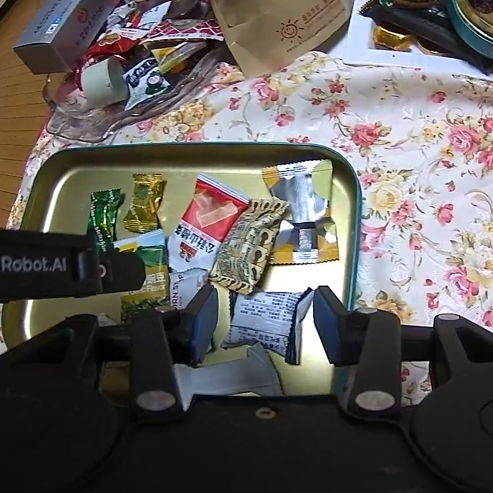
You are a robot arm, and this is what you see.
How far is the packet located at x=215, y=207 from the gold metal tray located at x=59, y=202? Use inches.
7
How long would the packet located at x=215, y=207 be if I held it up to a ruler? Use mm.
71
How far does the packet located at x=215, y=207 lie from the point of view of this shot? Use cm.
28
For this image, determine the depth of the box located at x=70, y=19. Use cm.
35
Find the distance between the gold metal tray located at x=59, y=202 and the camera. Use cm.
33
